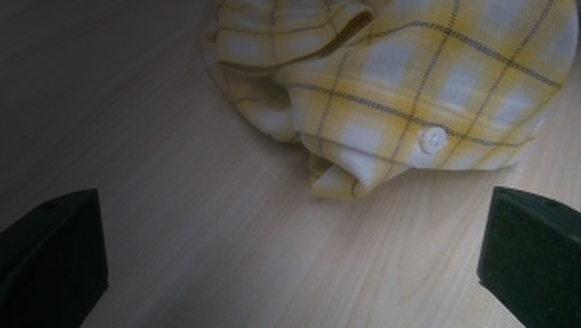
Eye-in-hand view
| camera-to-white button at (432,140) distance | 6.1in |
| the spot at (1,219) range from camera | 5.3in |
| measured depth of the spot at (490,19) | 5.5in |
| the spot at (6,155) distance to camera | 5.8in |
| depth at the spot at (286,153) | 7.4in |
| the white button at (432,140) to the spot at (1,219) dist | 6.3in |
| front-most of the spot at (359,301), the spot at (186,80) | the spot at (359,301) |
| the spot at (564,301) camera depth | 3.0in |
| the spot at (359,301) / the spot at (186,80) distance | 5.0in |
